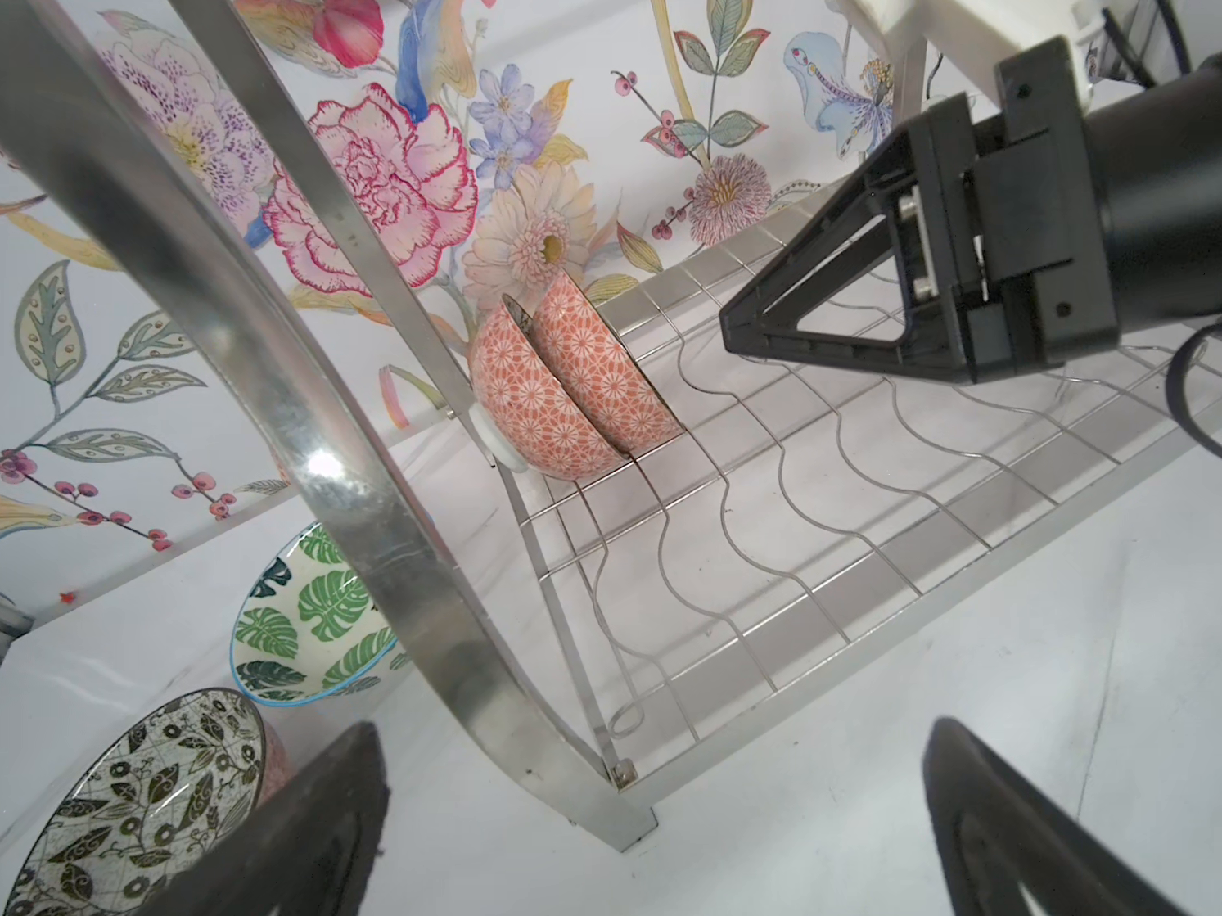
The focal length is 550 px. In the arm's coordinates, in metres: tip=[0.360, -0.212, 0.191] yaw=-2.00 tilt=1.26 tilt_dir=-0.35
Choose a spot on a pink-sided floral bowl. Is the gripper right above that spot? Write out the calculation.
Pink-sided floral bowl: at (535, 414)
Where the gripper would land: (764, 905)
Gap right in the picture ≈ -0.081 m
Gap up in the picture ≈ 0.176 m
Picture right, in the arm's axes = (cos(yaw), sin(yaw)) = (cos(-2.00), sin(-2.00)) = (-0.416, -0.909)
Picture up, in the arm's axes = (-sin(yaw), cos(yaw)) = (0.909, -0.416)
Move = gap right * picture right + gap up * picture up = -0.081 * (-0.416, -0.909) + 0.176 * (0.909, -0.416) = (0.194, 0.000) m
Target = tip + move = (0.360, -0.212) + (0.194, 0.000) = (0.554, -0.212) m
Length of the move = sqrt(0.194^2 + 0.000^2) = 0.194 m
Lined up (within 0.02 m)? 0.194 >= 0.02, so no
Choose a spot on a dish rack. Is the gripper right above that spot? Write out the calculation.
Dish rack: at (748, 561)
Where the gripper would land: (764, 905)
Gap right in the picture ≈ 0.012 m (measured parallel to the ground, though from here the point appears left of the landing spot)
Gap up in the picture ≈ 0.145 m
Picture right, in the arm's axes = (cos(yaw), sin(yaw)) = (cos(-2.00), sin(-2.00)) = (-0.416, -0.909)
Picture up, in the arm's axes = (-sin(yaw), cos(yaw)) = (0.909, -0.416)
Move = gap right * picture right + gap up * picture up = 0.012 * (-0.416, -0.909) + 0.145 * (0.909, -0.416) = (0.127, -0.071) m
Target = tip + move = (0.360, -0.212) + (0.127, -0.071) = (0.487, -0.283) m
Length of the move = sqrt(0.127^2 + (-0.071)^2) = 0.145 m
Lined up (within 0.02 m)? 0.145 >= 0.02, so no
